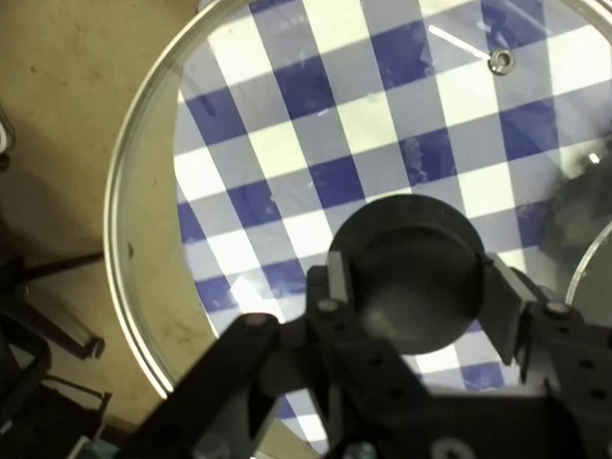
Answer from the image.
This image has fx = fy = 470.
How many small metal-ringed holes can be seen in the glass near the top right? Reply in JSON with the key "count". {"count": 1}
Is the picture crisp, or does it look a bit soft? A bit soft and hazy.
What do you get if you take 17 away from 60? Taking 17 away from 60 leaves 43.
Compute the depth difference, the point at x=421, y=131 minus the point at x=489, y=306. (in inches) Round it. The point at x=421, y=131 sits 9 inches further back.
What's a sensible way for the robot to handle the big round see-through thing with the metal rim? Hold it firmly and set it down gently, since it looks like glass and could break if knocked or dropped.
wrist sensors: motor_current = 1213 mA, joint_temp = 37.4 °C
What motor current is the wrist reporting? The wrist is reporting a motor current of 1213 mA.
